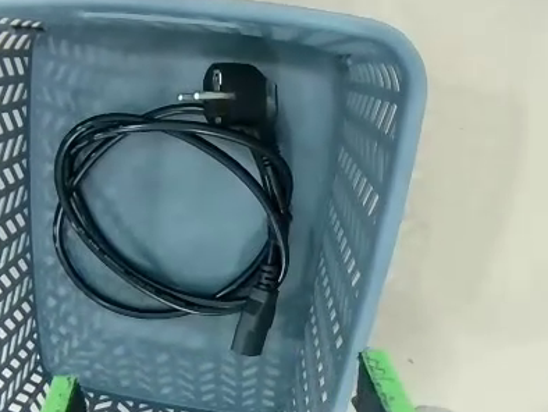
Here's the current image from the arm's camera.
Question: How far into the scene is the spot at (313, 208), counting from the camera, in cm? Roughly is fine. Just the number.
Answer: 32

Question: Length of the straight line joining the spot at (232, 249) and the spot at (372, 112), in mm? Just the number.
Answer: 147

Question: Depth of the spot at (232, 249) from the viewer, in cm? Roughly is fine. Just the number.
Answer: 33

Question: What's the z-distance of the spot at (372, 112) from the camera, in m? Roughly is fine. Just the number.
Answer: 0.23

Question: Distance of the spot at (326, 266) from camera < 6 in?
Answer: no

